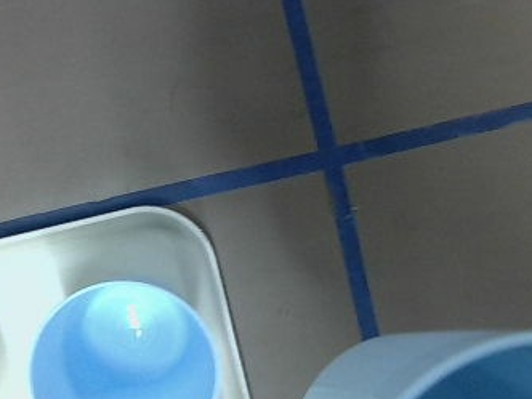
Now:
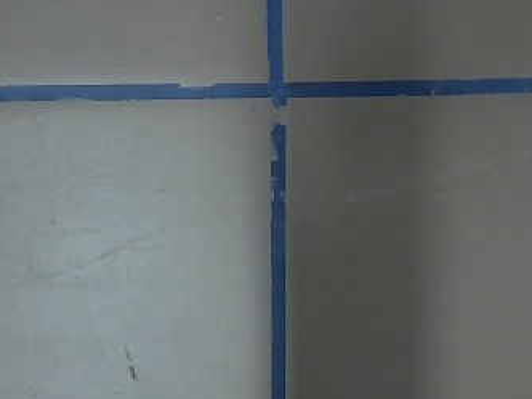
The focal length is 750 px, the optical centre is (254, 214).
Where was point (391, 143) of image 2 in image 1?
out of view
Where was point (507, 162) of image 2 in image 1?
out of view
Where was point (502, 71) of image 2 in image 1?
out of view
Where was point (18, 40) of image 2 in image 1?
[455, 64]
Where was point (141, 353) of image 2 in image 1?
out of view
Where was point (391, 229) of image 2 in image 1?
out of view
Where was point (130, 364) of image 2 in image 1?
out of view
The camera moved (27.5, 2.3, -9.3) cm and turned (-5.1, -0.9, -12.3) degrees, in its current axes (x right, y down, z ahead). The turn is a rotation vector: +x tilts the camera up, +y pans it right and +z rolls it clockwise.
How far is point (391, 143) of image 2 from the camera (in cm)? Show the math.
Same point in image 1: out of view, so can't triangulate
Estimated depth ≈ 49.3 cm
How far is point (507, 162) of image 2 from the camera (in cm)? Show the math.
Same point in image 1: out of view, so can't triangulate
Estimated depth ≈ 49.8 cm
